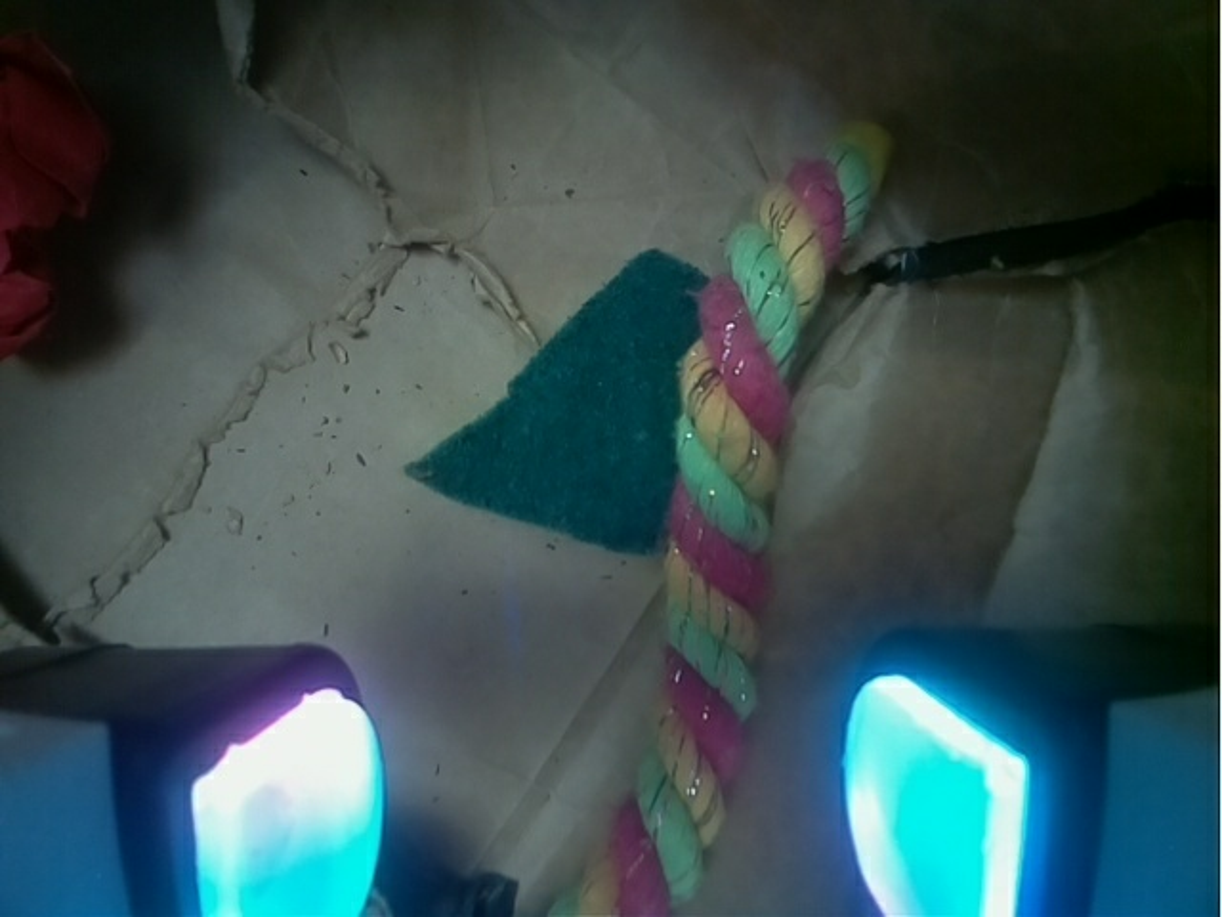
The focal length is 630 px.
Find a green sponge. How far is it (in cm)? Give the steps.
Position in the image: (579, 434)
Opposite edges: (528, 523), (601, 291)
Size in pixels = √((601 - 528)² + (523 - 291)²) = 243 px
Actual size ≈ 4.1 cm
Distance = focal length · actual size / size in pixels = 630 · 4.1 / 243 = 10.6 cm
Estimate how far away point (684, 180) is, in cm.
13.9
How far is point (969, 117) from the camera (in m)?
0.101
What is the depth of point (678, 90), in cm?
13.5
